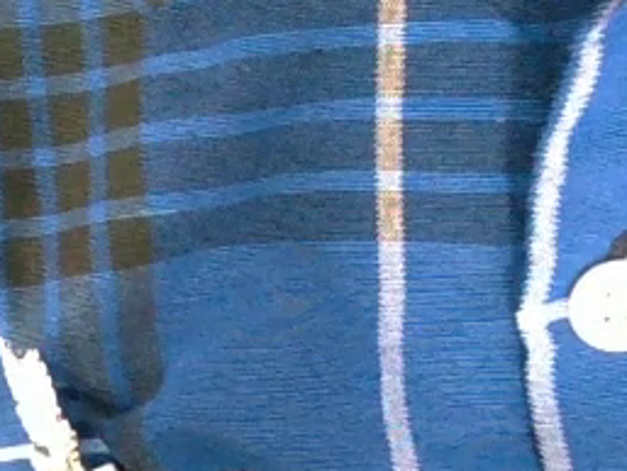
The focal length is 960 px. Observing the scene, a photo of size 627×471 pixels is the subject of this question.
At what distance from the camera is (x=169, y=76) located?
14.4 cm

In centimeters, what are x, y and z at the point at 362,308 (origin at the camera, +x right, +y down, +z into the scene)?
(0.7, 1.1, 14.8)

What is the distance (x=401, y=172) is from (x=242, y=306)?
30 millimetres

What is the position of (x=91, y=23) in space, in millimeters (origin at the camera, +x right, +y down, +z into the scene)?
(-33, -32, 143)

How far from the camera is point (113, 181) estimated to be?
5.71 inches

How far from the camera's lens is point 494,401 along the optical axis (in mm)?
146

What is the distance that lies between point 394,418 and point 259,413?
0.066 ft

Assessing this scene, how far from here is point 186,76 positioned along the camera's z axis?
0.144 m

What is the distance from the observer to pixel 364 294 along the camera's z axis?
0.148 meters

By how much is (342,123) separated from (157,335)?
42 millimetres

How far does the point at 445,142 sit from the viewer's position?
14.5 cm

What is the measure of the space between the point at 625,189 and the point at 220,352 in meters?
0.061

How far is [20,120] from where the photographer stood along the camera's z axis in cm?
14.3

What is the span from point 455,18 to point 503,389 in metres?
0.053

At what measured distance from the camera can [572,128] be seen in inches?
5.11

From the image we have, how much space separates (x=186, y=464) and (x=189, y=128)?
0.052 m

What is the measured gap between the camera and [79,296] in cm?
14.4

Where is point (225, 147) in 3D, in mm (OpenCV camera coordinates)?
(-13, -13, 145)
